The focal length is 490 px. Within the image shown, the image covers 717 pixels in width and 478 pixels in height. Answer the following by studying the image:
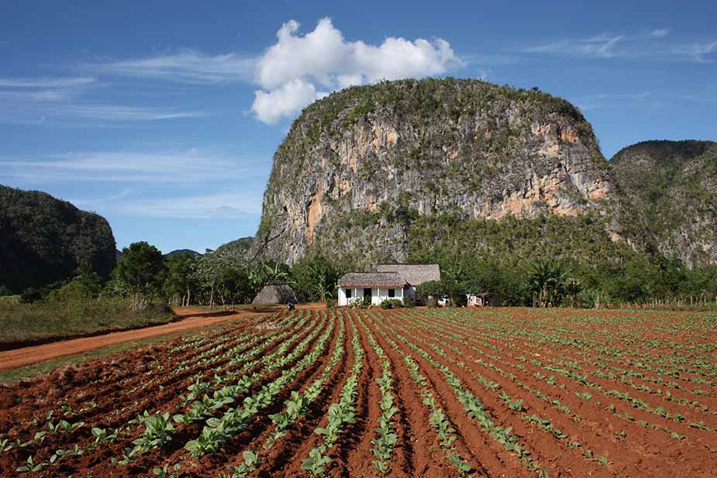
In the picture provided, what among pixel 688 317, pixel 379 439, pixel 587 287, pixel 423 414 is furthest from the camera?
pixel 587 287

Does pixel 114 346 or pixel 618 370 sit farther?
pixel 114 346

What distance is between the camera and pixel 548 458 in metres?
8.34

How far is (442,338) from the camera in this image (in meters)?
24.5

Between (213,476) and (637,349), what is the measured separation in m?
19.6

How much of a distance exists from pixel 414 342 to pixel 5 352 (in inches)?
715

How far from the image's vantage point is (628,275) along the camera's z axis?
58.4 m

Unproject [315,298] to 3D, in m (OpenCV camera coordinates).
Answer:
(-6.45, 8.86, 72.75)

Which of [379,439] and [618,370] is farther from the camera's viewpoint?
[618,370]

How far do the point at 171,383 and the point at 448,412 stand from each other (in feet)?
24.0

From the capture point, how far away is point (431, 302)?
176 ft

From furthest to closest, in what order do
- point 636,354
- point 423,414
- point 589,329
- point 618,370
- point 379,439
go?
point 589,329 → point 636,354 → point 618,370 → point 423,414 → point 379,439

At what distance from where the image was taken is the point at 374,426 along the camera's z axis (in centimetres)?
980

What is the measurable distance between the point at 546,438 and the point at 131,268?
126 feet

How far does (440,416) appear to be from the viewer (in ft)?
31.8

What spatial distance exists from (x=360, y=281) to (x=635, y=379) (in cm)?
4419

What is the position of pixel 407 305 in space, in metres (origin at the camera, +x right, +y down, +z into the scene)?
(5.34, 7.29, 53.56)

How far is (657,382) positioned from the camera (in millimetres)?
14141

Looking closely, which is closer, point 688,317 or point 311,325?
point 311,325

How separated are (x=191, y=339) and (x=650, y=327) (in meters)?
27.1

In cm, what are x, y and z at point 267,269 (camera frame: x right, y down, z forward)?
(-1434, 478, 7744)

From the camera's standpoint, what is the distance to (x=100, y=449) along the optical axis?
7.77 metres

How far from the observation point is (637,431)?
31.4ft
